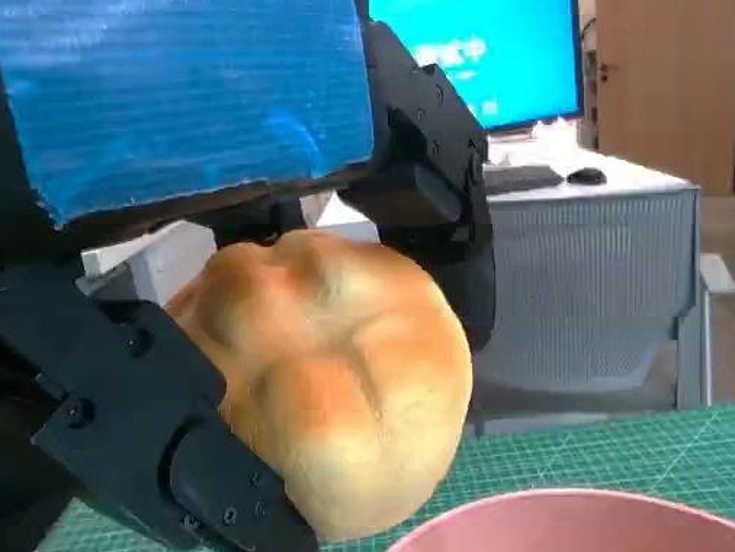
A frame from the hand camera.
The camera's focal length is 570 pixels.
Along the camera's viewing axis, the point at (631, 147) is 3.753 meters out.
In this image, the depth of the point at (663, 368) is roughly 1.011 meters.
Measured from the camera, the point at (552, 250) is 0.954 meters away.
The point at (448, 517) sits 0.251 meters from the camera.
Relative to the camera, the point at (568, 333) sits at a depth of 1.004 meters.
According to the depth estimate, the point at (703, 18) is 3.245 meters from the camera.
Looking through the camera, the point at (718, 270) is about 1.024 meters away.
